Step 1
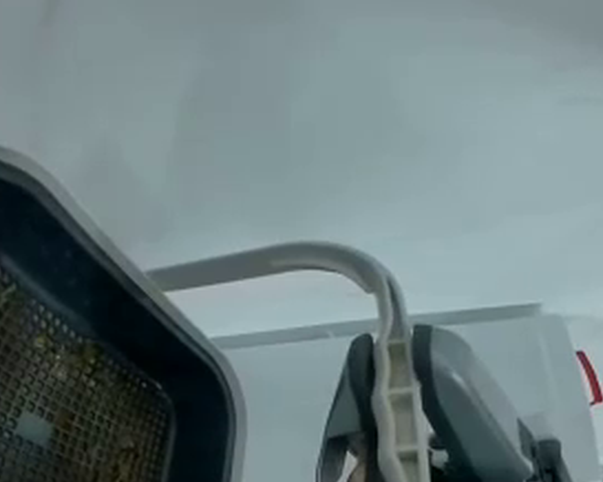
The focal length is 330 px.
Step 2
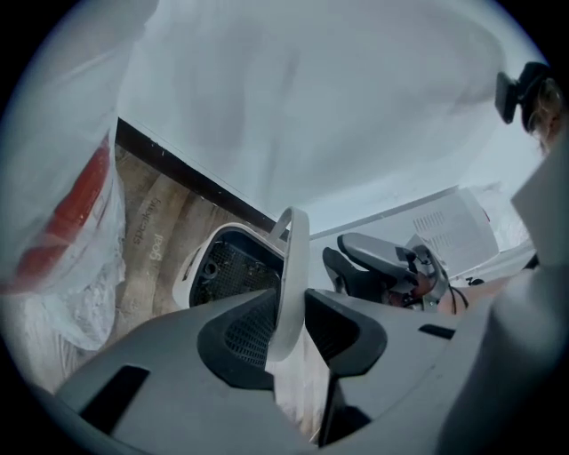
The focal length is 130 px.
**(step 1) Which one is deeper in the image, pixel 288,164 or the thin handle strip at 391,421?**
pixel 288,164

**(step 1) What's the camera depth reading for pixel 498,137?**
26.9 cm

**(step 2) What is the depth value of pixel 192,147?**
24.2 cm

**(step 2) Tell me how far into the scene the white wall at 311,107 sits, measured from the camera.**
19.1 cm

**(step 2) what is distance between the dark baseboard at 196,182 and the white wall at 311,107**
33.2 cm

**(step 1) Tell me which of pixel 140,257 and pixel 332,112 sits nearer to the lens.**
pixel 332,112

